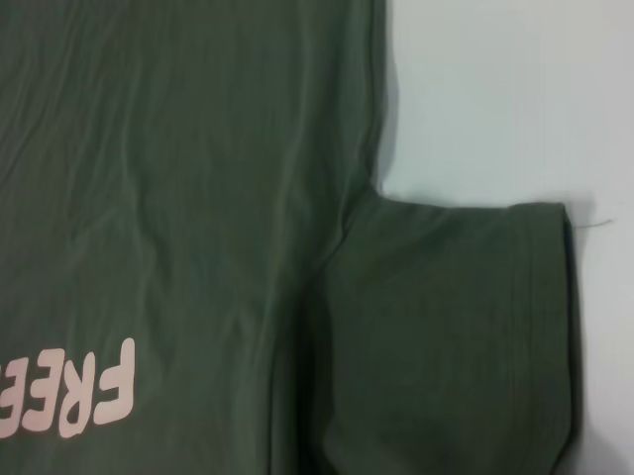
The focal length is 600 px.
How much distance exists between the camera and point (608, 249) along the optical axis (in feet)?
0.71

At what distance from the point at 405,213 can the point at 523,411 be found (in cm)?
9.8

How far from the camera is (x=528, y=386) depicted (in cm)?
21.5

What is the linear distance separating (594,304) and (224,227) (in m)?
0.20

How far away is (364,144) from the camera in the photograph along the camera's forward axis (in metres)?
0.30

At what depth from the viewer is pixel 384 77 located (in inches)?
12.05

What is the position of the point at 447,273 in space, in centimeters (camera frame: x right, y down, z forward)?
(5.1, 1.4, 24.8)

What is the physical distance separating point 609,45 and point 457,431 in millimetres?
162

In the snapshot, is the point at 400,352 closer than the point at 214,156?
Yes

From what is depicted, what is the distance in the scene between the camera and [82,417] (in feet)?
1.20

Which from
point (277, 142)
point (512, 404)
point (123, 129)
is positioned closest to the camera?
point (512, 404)

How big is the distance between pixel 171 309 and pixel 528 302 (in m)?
0.20

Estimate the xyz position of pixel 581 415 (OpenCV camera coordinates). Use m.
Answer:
(0.088, 0.060, 0.206)

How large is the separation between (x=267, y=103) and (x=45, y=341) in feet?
0.75

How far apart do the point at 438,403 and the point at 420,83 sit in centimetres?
15.1

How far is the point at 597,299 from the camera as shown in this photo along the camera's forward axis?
21.5 centimetres

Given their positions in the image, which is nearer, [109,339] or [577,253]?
[577,253]

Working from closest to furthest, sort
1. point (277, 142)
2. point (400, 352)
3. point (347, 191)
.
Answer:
point (400, 352) < point (347, 191) < point (277, 142)

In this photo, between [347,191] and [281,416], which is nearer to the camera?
[281,416]

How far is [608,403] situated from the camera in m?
0.20

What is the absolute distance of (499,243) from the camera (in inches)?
9.36

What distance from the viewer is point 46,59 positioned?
1.861 ft

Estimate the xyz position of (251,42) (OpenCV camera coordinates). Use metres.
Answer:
(-0.046, -0.126, 0.383)
